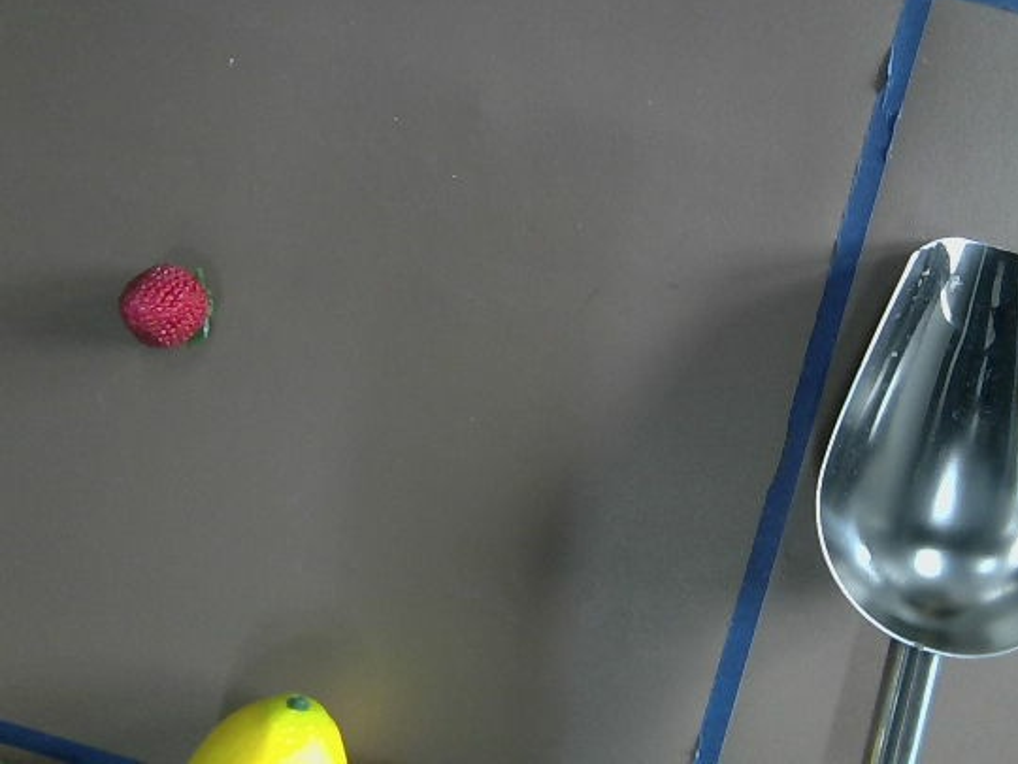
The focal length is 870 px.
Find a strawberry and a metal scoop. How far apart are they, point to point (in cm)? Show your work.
Strawberry: pixel (164, 302), depth ≈ 33.0 cm
Metal scoop: pixel (962, 470), depth ≈ 30.8 cm
Difference in the image plane ≈ 29.9 cm
Depth difference = 33.0 − 30.8 = 2.2 cm
Distance = √(difference in the image plane² + depth difference²) = √(29.9² + 2.2²) = 30.0 cm
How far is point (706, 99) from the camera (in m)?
0.337
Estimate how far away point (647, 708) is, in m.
0.354
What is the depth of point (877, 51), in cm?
33.2
